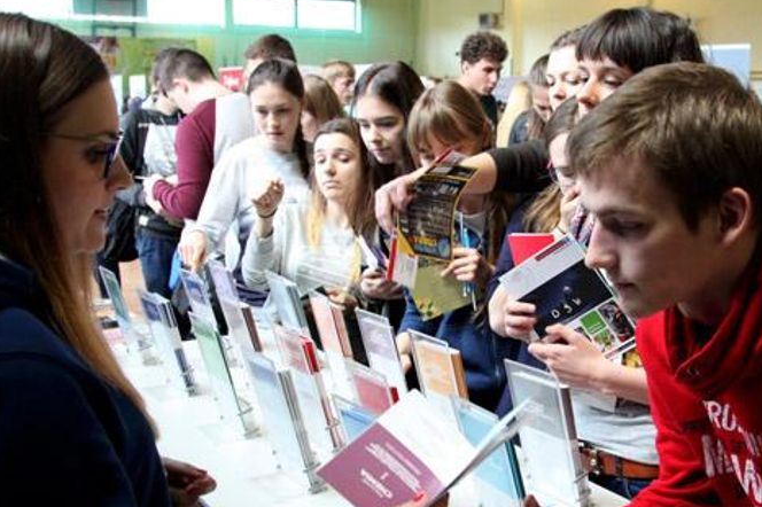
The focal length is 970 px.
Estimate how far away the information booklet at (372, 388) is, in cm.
174.6
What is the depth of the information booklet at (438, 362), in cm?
177.1
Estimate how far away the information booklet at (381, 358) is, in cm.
203.7
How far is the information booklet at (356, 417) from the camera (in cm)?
166.3
